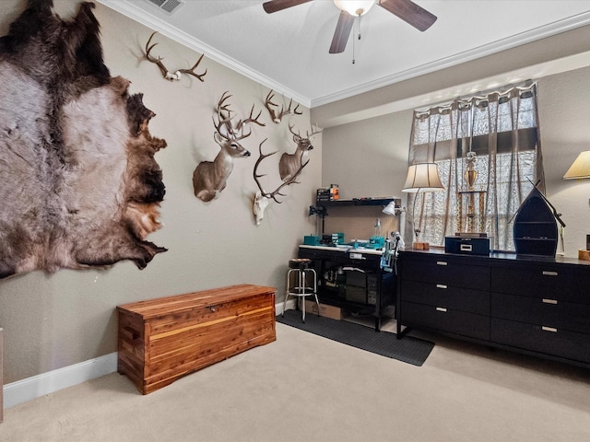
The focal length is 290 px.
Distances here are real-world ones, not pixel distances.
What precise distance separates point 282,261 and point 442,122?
2.69 metres

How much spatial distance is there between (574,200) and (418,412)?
2550 millimetres

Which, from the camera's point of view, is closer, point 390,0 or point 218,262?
point 390,0

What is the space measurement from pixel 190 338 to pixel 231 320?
1.35 ft

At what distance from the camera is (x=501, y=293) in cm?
253

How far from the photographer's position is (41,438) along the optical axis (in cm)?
161

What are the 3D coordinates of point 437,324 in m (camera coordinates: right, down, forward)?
(1.40, 1.02, 2.85)

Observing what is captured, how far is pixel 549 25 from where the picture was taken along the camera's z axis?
2580 millimetres

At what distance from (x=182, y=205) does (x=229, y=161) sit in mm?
639

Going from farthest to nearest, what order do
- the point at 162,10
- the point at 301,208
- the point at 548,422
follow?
the point at 301,208, the point at 162,10, the point at 548,422

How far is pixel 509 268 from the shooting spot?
2.50 meters

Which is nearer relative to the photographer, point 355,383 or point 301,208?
point 355,383

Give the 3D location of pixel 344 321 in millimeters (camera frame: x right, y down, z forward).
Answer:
(620, 1269, 3641)

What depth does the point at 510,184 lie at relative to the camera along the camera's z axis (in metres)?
3.12

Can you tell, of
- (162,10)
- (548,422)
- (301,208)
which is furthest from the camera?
(301,208)

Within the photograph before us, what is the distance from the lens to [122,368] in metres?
2.34

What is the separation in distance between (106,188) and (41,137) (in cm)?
51

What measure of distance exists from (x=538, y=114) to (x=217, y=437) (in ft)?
13.1

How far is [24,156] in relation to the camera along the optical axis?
6.45 ft

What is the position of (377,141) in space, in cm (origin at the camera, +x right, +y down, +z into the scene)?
(117, -113, 412)

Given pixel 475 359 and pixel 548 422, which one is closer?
pixel 548 422

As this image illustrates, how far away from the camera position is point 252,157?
11.6ft

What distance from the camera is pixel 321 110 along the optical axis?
430 cm
